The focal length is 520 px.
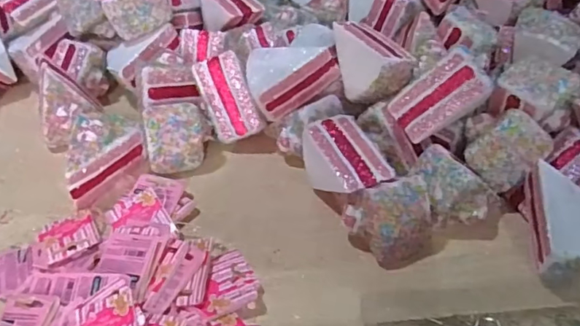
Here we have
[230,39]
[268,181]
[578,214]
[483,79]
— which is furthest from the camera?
[230,39]

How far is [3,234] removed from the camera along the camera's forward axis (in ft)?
1.539

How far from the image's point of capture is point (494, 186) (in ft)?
1.614

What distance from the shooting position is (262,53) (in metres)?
0.539

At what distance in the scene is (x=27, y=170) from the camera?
53.2 centimetres

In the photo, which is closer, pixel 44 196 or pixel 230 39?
pixel 44 196

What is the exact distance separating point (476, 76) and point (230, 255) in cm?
27.3

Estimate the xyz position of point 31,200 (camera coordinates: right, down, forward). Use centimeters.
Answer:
(-25.3, 3.6, 50.5)

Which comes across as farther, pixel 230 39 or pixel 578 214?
pixel 230 39

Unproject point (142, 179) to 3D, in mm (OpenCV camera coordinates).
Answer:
(-142, 16, 497)

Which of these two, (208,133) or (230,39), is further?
(230,39)

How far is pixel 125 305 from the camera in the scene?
1.237 ft

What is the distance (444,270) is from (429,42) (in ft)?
0.799

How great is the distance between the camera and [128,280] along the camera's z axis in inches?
15.69

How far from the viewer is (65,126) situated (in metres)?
0.532

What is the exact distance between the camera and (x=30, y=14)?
638 mm

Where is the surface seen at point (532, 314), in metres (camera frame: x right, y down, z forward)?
(0.190, 0.119, 0.413)

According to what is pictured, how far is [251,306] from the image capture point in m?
0.417

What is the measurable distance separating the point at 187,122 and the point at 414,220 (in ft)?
0.771

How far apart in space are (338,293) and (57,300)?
0.216m

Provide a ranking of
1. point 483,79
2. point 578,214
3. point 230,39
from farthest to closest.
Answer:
point 230,39 → point 483,79 → point 578,214

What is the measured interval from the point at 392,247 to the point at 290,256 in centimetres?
8.8

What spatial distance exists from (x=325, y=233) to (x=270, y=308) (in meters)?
0.096
